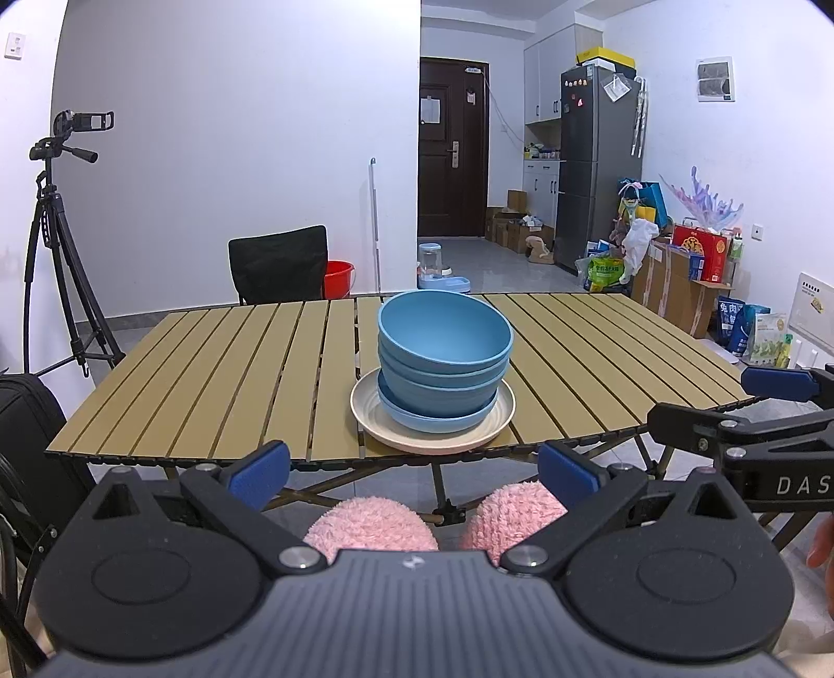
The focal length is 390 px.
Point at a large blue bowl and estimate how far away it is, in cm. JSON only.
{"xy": [430, 401], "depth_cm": 41.1}
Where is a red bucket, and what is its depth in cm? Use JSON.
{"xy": [340, 271], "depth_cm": 182.4}
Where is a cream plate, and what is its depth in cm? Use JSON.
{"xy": [366, 406], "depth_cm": 47.5}
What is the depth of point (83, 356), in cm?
70.3
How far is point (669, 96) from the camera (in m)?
2.01
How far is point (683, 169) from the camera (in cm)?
211.4
